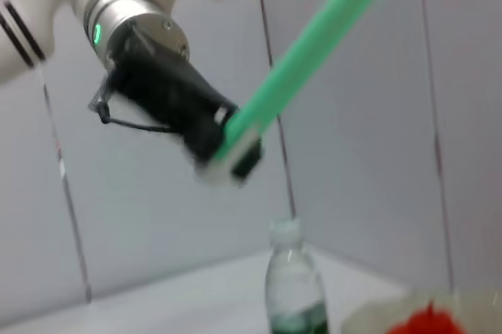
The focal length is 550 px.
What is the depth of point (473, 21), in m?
0.592
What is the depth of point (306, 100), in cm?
94.5
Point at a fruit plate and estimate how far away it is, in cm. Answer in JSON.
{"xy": [476, 313], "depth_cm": 60.0}
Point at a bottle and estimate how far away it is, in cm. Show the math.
Location: (295, 295)
Endpoints: (268, 311), (325, 303)
Size in pixels = sqrt((325 - 268)**2 + (311 - 303)**2) = 58 px
Physical size ~ 5.6 cm
Depth = focal length * physical size / size in pixels = 550 * 5.6 / 58 = 53.1 cm
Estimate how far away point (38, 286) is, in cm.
93.8
